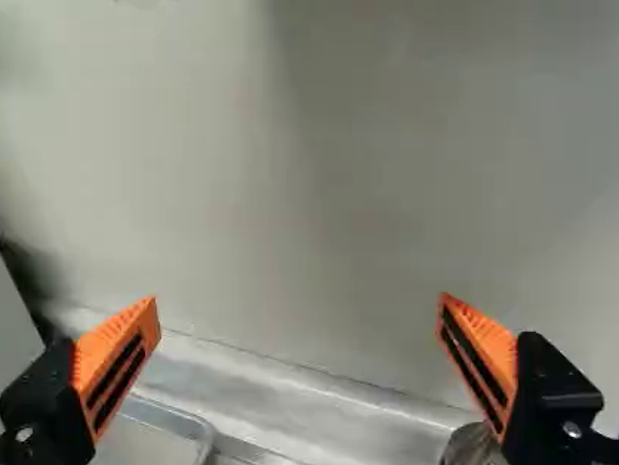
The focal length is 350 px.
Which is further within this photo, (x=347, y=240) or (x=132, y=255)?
(x=132, y=255)

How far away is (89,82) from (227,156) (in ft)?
0.477

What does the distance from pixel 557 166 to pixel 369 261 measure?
155 mm

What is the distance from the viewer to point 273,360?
424 millimetres

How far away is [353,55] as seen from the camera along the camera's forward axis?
0.243 meters

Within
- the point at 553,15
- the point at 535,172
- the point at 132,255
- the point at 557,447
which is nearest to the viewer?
the point at 557,447

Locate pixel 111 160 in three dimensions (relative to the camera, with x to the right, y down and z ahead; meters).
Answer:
(-0.199, -0.072, 0.346)

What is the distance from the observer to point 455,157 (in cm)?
25.8

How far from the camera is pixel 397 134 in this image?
261mm

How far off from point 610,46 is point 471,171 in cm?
10.1

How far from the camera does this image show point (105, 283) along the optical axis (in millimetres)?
448

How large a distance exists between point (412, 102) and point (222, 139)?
15.7 cm

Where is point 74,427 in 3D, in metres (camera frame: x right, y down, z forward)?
(-0.077, 0.064, 0.114)

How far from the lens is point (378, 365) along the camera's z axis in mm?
382

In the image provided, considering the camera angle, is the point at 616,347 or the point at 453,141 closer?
the point at 453,141

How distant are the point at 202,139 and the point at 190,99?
3.4cm

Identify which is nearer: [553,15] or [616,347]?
[553,15]

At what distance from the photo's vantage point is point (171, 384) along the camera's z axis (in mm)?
463

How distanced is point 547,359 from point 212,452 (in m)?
0.423

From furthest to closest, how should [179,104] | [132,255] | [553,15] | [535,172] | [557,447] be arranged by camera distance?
[132,255]
[179,104]
[535,172]
[553,15]
[557,447]

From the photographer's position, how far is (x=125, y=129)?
0.324 meters

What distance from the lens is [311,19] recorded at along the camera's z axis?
9.40 inches

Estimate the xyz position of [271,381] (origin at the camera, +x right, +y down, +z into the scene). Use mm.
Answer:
(-44, 171, 411)
